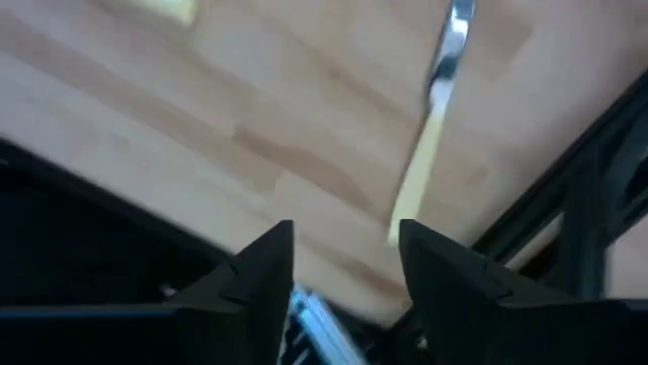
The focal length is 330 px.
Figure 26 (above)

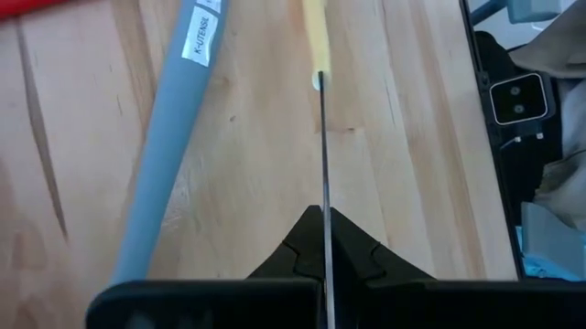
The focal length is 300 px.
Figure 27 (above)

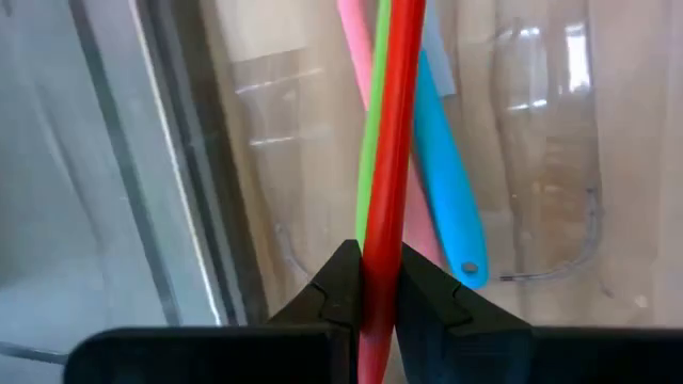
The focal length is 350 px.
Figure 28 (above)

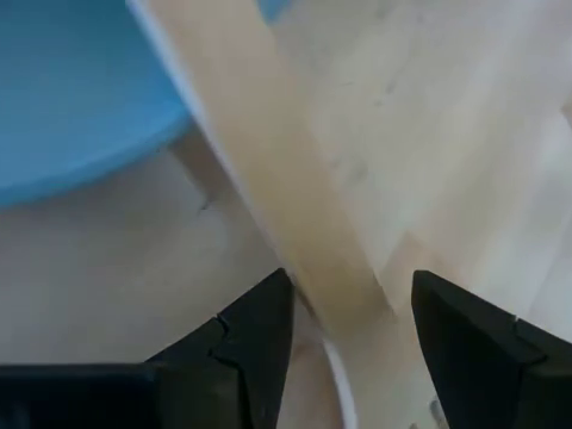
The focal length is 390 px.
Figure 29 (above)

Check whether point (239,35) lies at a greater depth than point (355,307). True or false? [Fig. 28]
True.

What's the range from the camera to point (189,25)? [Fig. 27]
5.3 inches.

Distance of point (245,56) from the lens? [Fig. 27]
6.5 inches.

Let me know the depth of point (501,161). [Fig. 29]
5.3 inches.

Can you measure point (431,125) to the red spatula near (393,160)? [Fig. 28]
2.3 inches.

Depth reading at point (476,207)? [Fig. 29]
5.2 inches.

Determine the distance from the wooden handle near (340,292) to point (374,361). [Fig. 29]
1.2 inches.

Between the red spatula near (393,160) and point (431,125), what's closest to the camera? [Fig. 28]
The red spatula near (393,160).

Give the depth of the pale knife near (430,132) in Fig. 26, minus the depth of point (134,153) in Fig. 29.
6.6 inches.

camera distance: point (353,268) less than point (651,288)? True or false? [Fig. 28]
True.

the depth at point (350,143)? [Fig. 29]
4.2 inches.

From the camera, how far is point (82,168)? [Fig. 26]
10.5 inches.

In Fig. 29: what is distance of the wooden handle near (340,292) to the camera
4.1 inches.

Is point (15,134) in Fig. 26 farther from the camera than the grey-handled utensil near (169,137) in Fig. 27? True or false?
True.

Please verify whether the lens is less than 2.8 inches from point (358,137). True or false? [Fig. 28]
False.

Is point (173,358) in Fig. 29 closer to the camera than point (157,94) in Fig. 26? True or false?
True.

